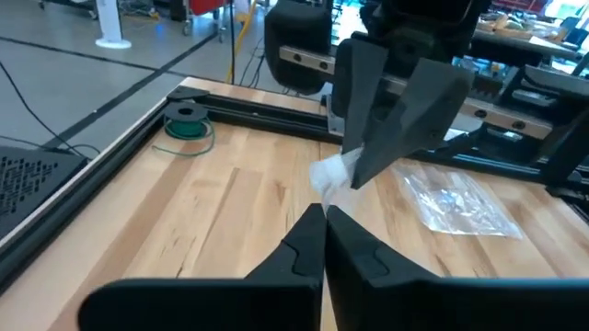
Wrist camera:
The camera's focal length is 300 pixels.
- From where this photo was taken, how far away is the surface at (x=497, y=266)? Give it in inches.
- 15 in
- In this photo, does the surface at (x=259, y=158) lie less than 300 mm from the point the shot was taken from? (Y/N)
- N
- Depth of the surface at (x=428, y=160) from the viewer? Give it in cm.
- 55 cm
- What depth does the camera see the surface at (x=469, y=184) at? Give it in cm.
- 51 cm
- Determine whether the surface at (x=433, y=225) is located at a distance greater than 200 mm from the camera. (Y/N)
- Y
